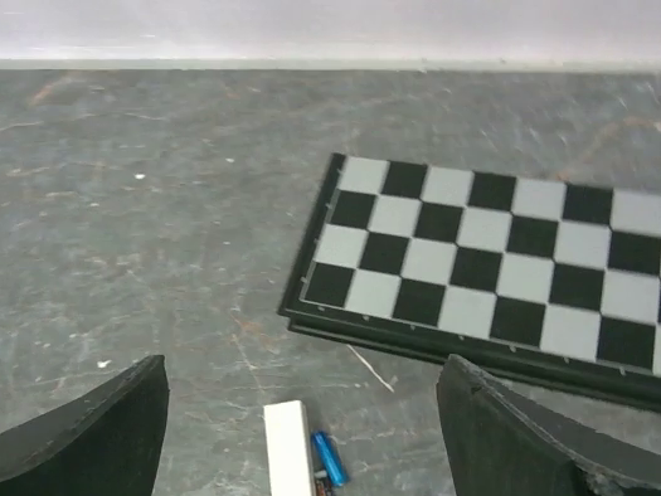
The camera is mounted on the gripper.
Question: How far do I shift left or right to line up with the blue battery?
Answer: 1.9 centimetres right

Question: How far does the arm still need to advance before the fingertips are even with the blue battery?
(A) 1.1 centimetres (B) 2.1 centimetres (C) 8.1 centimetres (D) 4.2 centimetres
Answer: (C)

